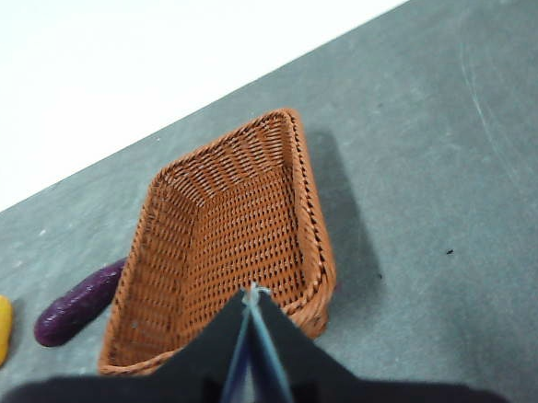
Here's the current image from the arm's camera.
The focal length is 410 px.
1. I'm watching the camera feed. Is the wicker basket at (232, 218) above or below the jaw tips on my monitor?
above
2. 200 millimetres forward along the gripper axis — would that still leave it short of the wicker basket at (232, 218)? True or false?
true
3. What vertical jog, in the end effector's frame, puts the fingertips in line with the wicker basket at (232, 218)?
down: 92 millimetres
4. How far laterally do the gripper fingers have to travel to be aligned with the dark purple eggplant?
left: 197 millimetres
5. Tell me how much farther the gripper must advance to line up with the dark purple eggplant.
~274 millimetres
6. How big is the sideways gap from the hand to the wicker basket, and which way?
left: 25 millimetres
